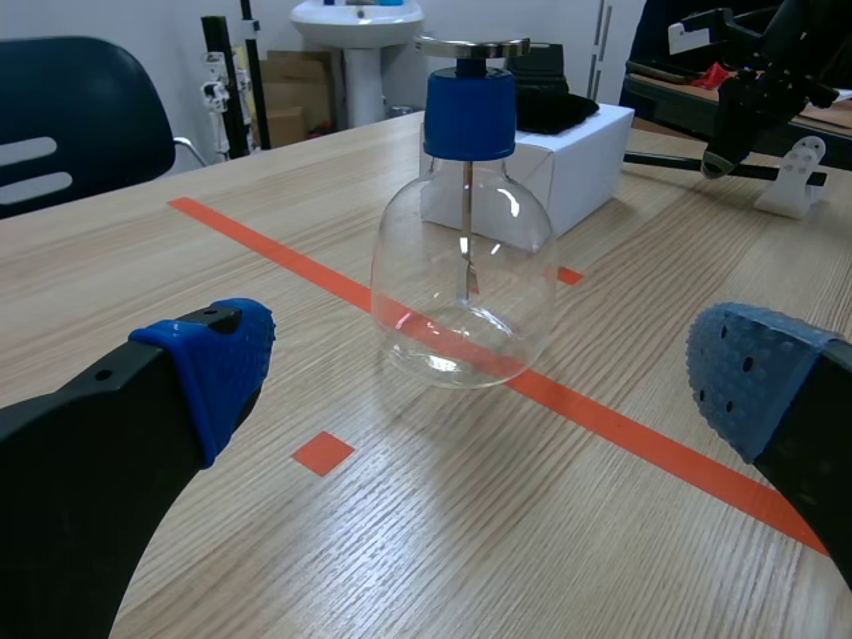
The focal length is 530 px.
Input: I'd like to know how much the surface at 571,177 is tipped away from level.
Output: approximately 89°
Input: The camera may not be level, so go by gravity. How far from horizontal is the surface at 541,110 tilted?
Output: approximately 7°
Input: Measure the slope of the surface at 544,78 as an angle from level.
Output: approximately 49°
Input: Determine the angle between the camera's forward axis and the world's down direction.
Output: approximately 56°
